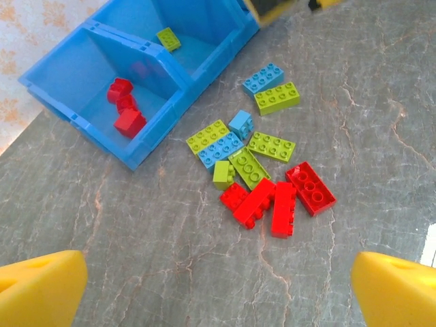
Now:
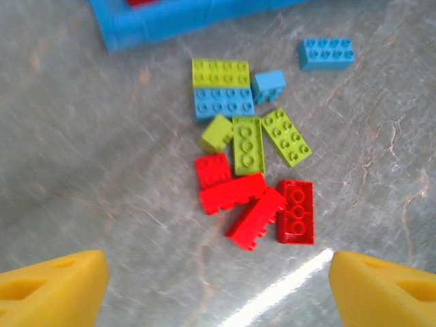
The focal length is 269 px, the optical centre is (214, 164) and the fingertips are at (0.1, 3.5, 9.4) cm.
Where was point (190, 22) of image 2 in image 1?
[168, 123]
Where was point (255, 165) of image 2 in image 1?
[261, 176]
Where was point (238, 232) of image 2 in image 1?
[275, 225]
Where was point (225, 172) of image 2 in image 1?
[242, 192]
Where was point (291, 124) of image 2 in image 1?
[268, 136]
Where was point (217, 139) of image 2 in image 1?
[224, 176]
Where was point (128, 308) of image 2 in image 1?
[236, 326]
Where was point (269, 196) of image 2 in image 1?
[280, 188]
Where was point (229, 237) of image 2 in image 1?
[274, 234]
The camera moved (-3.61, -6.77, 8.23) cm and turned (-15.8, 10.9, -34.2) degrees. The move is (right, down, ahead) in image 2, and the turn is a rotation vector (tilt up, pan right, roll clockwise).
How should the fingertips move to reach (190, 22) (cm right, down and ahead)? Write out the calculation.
Same point in image 1: (168, 123)
Lens distortion: small
Corrected for the turn = (168, 123) rotated by (15.8, -10.9, 34.2) degrees = (169, 4)
Shift in x = 169 - 190 = -21 px
Pixels from centre = 169 - 214 = -45 px
Depth = (focal length * move right - pixels from centre * move ahead) / shift = (269 * (-3.61) - (-45) * 8.23) / (-21) = (-971.09 - (-370.35)) / (-21) = -600.74 / (-21) = 28.6 cm
Right of the camera = (x - centre x) * depth / focal length = (190 - 214) * 28.6 / 269 = -2.6 cm
Down from the camera = (y - centre y) * depth / focal length = (22 - 164) * 28.6 / 269 = -15.1 cm
Offset = (right, down, depth) - fingertips = (-2.6, -15.1, 28.6) - (0.1, 3.5, 9.4) = (-2.7, -18.6, 19.2) cm
Would the fingertips close on that exact spot? no
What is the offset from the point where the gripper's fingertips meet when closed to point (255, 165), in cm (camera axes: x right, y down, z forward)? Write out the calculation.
Same point in image 1: (261, 176)
Lens distortion: small
Corrected for the turn = (261, 176) rotated by (15.8, -10.9, 34.2) degrees = (219, 115)
Shift in y = 115 - 165 = -50 px
Pixels from centre = 115 - 164 = -49 px
Depth = (focal length * move down - pixels from centre * move ahead) / shift = (269 * (-6.77) - (-49) * 8.23) / (-50) = (-1821.13 - (-403.27)) / (-50) = -1417.86 / (-50) = 28.4 cm
Right of the camera = (x - centre x) * depth / focal length = (255 - 214) * 28.4 / 269 = 4.3 cm
Down from the camera = (y - centre y) * depth / focal length = (165 - 164) * 28.4 / 269 = 0.1 cm
Offset = (right, down, depth) - fingertips = (4.3, 0.1, 28.4) - (0.1, 3.5, 9.4) = (4.2, -3.4, 19.0) cm
Would the fingertips close on that exact spot? no
